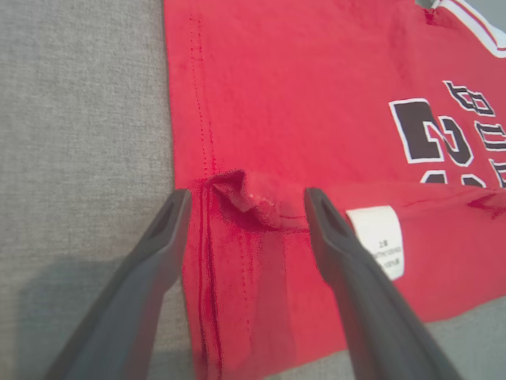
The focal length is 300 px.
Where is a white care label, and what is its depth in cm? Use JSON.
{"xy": [375, 220], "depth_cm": 12.2}
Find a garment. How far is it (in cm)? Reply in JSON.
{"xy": [356, 93], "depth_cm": 17.9}
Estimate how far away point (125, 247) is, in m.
0.10
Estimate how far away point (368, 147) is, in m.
0.17
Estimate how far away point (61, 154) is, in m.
0.10
